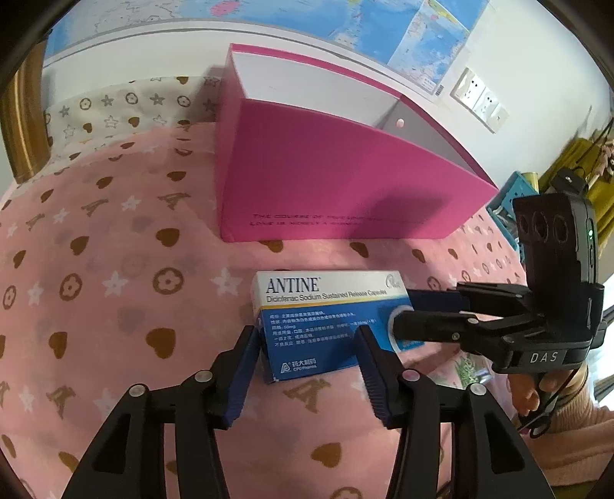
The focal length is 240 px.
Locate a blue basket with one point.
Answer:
[507, 200]

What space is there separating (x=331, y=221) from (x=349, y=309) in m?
0.076

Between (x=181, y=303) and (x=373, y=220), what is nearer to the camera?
(x=181, y=303)

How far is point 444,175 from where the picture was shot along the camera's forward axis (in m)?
0.159

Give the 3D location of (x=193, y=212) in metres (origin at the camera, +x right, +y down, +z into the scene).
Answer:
(-0.091, -0.045, 0.168)

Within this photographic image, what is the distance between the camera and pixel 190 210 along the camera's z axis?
168 mm

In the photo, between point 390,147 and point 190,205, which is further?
point 190,205

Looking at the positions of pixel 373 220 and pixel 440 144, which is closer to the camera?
pixel 373 220

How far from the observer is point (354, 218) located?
185 millimetres

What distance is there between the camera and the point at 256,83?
24.1 centimetres

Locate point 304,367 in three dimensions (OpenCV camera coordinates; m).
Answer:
(-0.002, 0.048, 0.109)

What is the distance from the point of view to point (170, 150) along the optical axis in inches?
7.85

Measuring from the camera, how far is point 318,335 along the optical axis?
11.9 cm

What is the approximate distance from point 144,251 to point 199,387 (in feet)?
0.381

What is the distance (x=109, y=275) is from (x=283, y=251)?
0.131 m

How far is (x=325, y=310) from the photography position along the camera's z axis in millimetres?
128

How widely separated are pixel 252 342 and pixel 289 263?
8.2 cm

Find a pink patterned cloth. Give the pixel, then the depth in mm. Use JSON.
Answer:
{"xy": [115, 269], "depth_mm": 120}

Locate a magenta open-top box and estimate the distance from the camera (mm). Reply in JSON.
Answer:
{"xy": [326, 184], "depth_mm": 143}

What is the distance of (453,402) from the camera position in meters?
0.060
